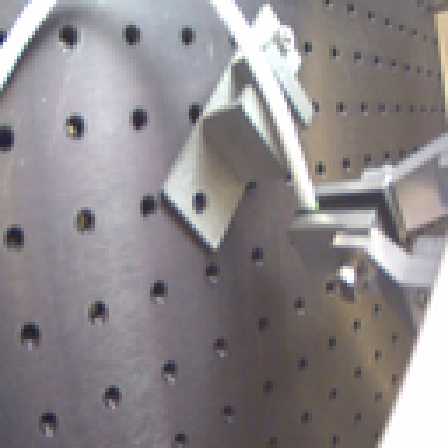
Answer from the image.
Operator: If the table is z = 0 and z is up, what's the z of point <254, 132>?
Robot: 1.0 inches
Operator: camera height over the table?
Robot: 4.9 inches
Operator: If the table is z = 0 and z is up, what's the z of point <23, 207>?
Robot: 0.0 inches
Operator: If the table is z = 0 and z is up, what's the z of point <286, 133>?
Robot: 1.3 inches
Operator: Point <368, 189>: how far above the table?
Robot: 2.4 inches
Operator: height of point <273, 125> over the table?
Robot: 1.1 inches
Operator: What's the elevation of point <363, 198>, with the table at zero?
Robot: 2.2 inches
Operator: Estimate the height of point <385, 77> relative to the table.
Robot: 0.0 inches
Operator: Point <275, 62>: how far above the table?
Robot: 1.1 inches
